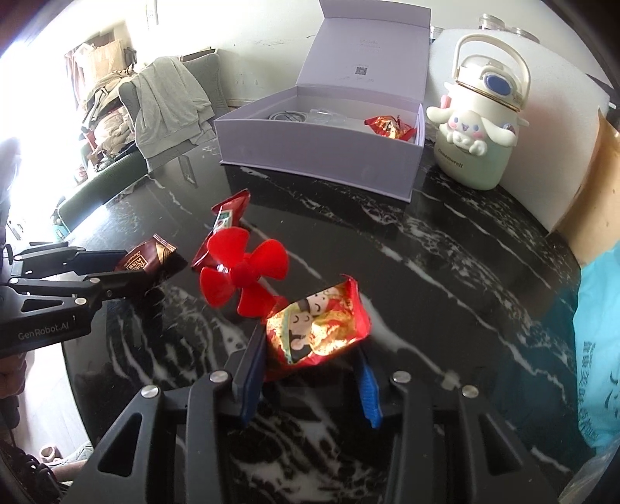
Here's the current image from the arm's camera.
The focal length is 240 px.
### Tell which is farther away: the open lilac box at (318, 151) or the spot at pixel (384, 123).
The spot at pixel (384, 123)

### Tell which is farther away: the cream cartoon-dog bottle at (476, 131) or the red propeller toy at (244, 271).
The cream cartoon-dog bottle

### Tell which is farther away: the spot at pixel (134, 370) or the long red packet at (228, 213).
The long red packet at (228, 213)

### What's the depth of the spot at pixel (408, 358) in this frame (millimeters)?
123 millimeters

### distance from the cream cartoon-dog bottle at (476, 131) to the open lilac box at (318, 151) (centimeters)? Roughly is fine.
16 centimeters

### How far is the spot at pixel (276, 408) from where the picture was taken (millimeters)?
109 millimeters

